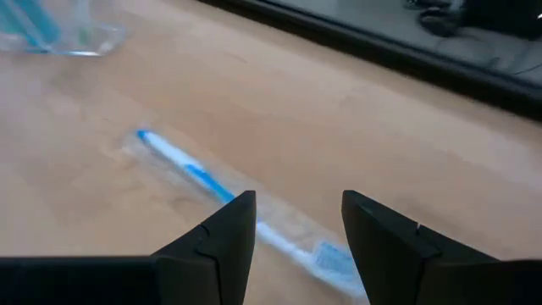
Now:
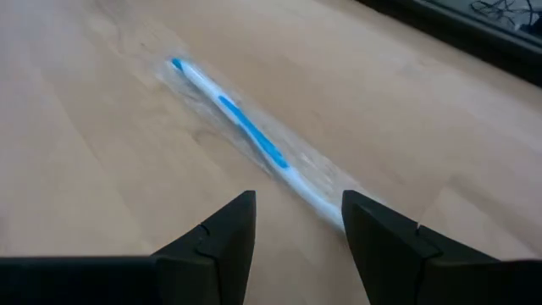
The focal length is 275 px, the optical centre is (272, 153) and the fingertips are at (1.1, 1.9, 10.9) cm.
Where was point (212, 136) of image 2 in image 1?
[187, 202]
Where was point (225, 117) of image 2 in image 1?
[195, 182]
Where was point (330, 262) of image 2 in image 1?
[310, 304]
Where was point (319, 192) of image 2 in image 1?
[288, 238]
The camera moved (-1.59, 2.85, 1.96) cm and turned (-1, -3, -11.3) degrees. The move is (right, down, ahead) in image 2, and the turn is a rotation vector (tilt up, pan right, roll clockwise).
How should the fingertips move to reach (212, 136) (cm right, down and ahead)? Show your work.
Same point in image 1: (187, 202)
Lens distortion: small
With the camera's turn undone = (187, 202) rotated by (1, 3, 11.3) degrees = (195, 181)
Disparity in y = 181 - 136 = 45 px
Pixels from centre = 181 - 153 = 28 px
Depth = (focal length * move down - pixels from centre * move ahead) / disparity = (275 * 2.85 - 28 * 1.96) / 45 = (783.75 - 54.88) / 45 = 728.87 / 45 = 16.2 cm
Right of the camera = (x - centre x) * depth / focal length = (212 - 272) * 16.2 / 275 = -3.5 cm
Down from the camera = (y - centre y) * depth / focal length = (136 - 153) * 16.2 / 275 = -1.0 cm
From the fingertips = (right, down, depth) - fingertips = (-3.5, -1.0, 16.2) - (1.1, 1.9, 10.9) = (-4.6, -2.9, 5.3) cm
Between the fingers? no
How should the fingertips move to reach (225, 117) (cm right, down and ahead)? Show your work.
Same point in image 1: (195, 182)
Lens distortion: small
With the camera's turn undone = (195, 182) rotated by (1, 3, 11.3) degrees = (207, 163)
Disparity in y = 163 - 117 = 46 px
Pixels from centre = 163 - 153 = 10 px
Depth = (focal length * move down - pixels from centre * move ahead) / disparity = (275 * 2.85 - 10 * 1.96) / 46 = (783.75 - 19.6) / 46 = 764.15 / 46 = 16.6 cm
Right of the camera = (x - centre x) * depth / focal length = (225 - 272) * 16.6 / 275 = -2.8 cm
Down from the camera = (y - centre y) * depth / focal length = (117 - 153) * 16.6 / 275 = -2.2 cm
From the fingertips = (right, down, depth) - fingertips = (-2.8, -2.2, 16.6) - (1.1, 1.9, 10.9) = (-3.9, -4.1, 5.7) cm
Between the fingers? no
